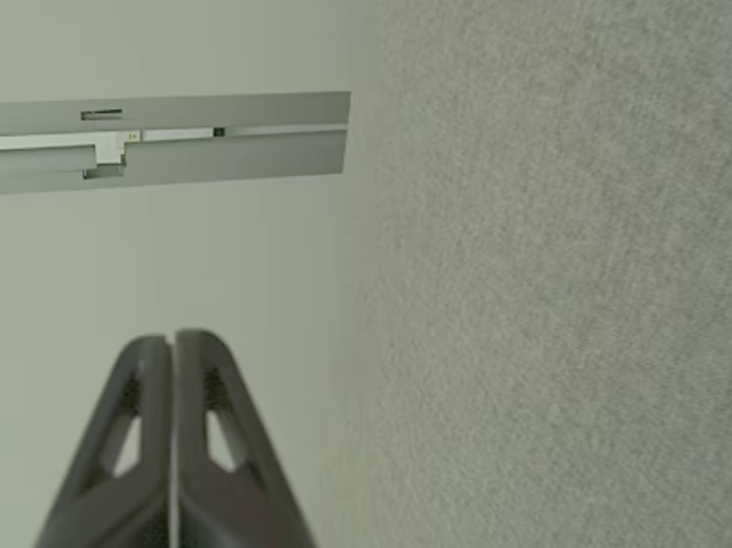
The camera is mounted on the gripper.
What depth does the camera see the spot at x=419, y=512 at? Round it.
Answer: 0.35 metres
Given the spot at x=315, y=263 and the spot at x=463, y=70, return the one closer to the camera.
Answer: The spot at x=463, y=70
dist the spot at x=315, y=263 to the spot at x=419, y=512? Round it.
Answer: 0.51 metres
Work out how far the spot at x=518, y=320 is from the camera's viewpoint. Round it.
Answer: 0.27 metres
